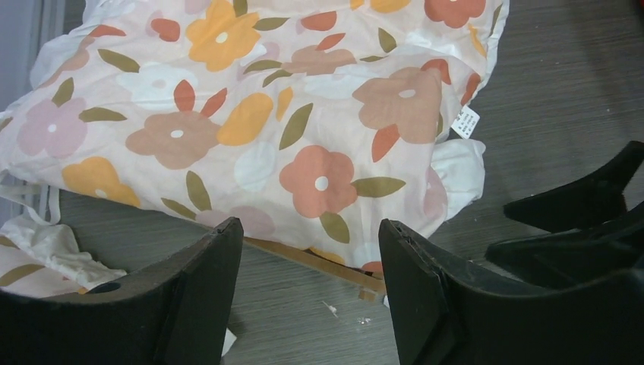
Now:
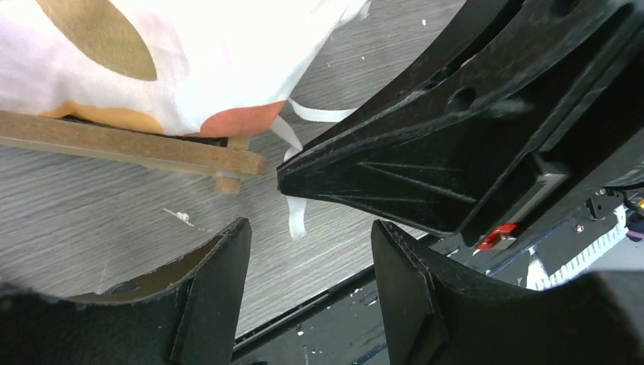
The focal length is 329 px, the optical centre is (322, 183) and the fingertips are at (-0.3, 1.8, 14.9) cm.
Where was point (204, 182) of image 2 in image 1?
[350, 289]
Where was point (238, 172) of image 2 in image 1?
[375, 291]
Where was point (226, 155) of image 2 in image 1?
[371, 280]
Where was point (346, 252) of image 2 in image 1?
out of view
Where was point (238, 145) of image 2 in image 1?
[378, 276]
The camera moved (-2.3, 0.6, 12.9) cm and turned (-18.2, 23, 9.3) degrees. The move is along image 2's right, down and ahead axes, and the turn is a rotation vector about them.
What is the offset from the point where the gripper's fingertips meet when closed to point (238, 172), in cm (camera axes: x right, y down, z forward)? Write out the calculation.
In image 1: (375, 291)
Lens distortion: small, but the parallax is too slight for a reliable depth
Depth by eye ≈ 14.4 cm
Right of the camera = (x - centre x) × depth / focal length = (238 - 322) × 14.4 / 329 = -3.7 cm
Down from the camera = (y - centre y) × depth / focal length = (172 - 183) × 14.4 / 329 = -0.5 cm
From the fingertips = (right, down, depth) - fingertips = (-3.7, -0.5, 14.4) - (-0.3, 1.8, 14.9) = (-3.4, -2.3, -0.5) cm
Is that point where the fingertips would close? no
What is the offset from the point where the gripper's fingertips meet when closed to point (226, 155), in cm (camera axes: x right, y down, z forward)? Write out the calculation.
In image 1: (371, 280)
Lens distortion: small, but the parallax is too slight for a reliable depth
Depth by eye ≈ 13.8 cm
Right of the camera = (x - centre x) × depth / focal length = (226 - 322) × 13.8 / 329 = -4.0 cm
Down from the camera = (y - centre y) × depth / focal length = (155 - 183) × 13.8 / 329 = -1.2 cm
From the fingertips = (right, down, depth) - fingertips = (-4.0, -1.2, 13.8) - (-0.3, 1.8, 14.9) = (-3.7, -3.0, -1.1) cm
Is that point where the fingertips would close? no
